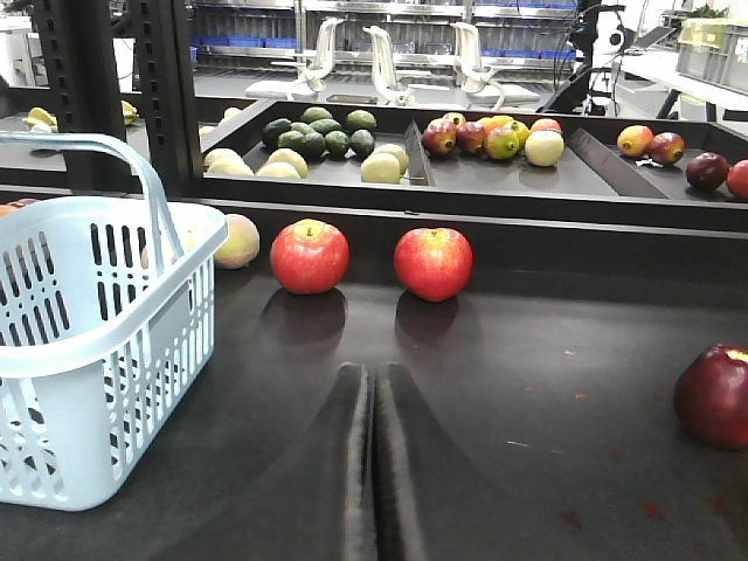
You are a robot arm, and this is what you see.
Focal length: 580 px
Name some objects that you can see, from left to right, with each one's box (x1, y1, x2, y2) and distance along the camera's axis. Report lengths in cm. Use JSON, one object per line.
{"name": "white plastic basket", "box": [0, 133, 227, 511], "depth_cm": 64.0}
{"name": "green avocado", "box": [262, 118, 291, 150], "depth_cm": 134.3}
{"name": "red apple", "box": [270, 219, 349, 295], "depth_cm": 68.8}
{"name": "green avocado", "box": [300, 106, 332, 124], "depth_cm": 150.7}
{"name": "green avocado", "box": [325, 131, 349, 158], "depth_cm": 130.5}
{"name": "green avocado", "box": [349, 129, 375, 158], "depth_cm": 130.9}
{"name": "red apple", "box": [394, 228, 475, 302], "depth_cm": 68.8}
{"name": "dark red apple", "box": [422, 119, 457, 157], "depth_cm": 133.5}
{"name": "dark red apple", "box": [456, 122, 486, 154], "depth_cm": 136.2}
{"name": "red apple", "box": [529, 118, 562, 133], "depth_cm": 144.2}
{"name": "dark red apple", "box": [646, 132, 685, 166], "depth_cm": 132.4}
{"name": "red apple", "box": [673, 344, 748, 449], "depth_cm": 47.9}
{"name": "dark red apple", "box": [686, 152, 729, 191], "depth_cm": 114.8}
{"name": "red apple", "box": [727, 160, 748, 201], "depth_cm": 110.1}

